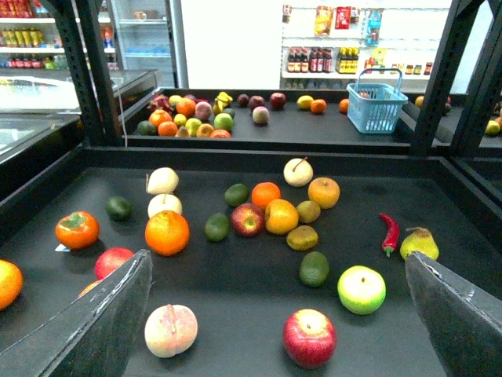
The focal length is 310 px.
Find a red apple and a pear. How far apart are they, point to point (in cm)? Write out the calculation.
Red apple: pixel (310, 337), depth ≈ 47.2 cm
Pear: pixel (420, 243), depth ≈ 65.9 cm
Difference in the image plane ≈ 29.1 cm
Depth difference = 65.9 − 47.2 = 18.7 cm
Total distance = √(difference in the image plane² + depth difference²) = √(29.1² + 18.7²) = 34.6 cm
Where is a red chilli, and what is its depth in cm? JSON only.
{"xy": [390, 232], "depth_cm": 73.9}
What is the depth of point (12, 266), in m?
0.589
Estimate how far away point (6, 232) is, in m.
0.744
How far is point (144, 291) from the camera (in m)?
0.094
